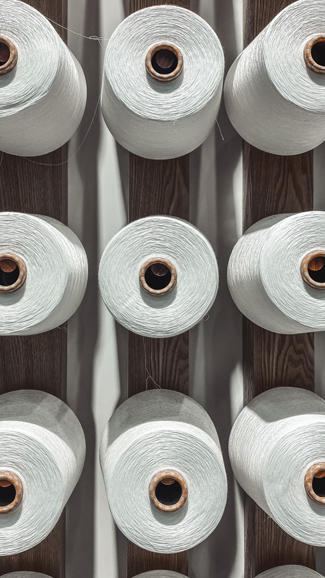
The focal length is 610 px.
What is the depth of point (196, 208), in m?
0.868
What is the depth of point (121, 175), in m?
0.867
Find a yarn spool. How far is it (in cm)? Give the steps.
Position in the image: (163, 472)
Edge pixels: (150, 390), (176, 551)
Size in the image = sqrt((176 - 150)**2 + (551 - 390)**2) = 163 px
Real size ~ 19.2 cm
Distance = focal length * real size / size in the image = 610 * 19.2 / 163 = 71.9 cm
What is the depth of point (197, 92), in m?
0.699
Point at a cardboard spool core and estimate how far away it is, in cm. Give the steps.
Position in the image: (168, 490)
Edge pixels: (166, 470), (170, 511)
Size in the image = sqrt((170 - 166)**2 + (511 - 470)**2) = 41 px
Real size ~ 4.9 cm
Distance = focal length * real size / size in the image = 610 * 4.9 / 41 = 72.9 cm
